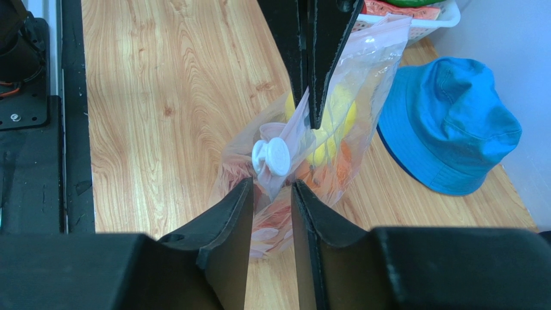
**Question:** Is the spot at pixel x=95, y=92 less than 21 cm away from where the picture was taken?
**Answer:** No

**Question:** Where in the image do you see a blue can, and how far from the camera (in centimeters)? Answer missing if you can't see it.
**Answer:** missing

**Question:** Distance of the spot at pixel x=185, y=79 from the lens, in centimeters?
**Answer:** 47.4 cm

